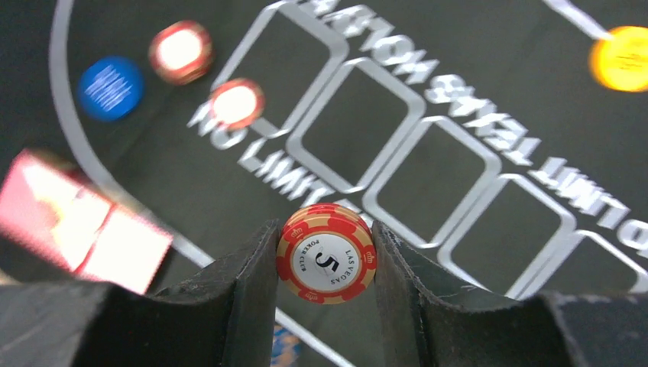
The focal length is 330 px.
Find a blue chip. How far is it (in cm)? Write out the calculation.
Location: (111, 84)
Edge pixels: (94, 64), (127, 113)
Apparent span = sqrt((127 - 94)**2 + (113 - 64)**2) = 59 px
True span ~ 4.9 cm
Depth = focal length * true span / apparent span = 330 * 4.9 / 59 = 27.4 cm
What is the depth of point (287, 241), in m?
0.126
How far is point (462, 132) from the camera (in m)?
0.271
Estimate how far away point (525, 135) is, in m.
0.268
